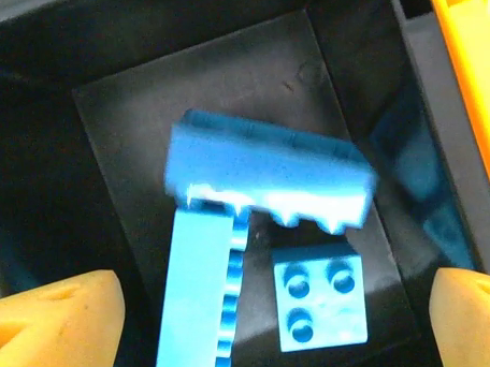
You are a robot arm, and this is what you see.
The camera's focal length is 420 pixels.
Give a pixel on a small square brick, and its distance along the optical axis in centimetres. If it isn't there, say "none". (318, 303), 15 cm
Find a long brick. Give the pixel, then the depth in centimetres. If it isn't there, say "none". (199, 308), 14 cm
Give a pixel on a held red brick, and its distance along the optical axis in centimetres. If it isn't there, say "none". none
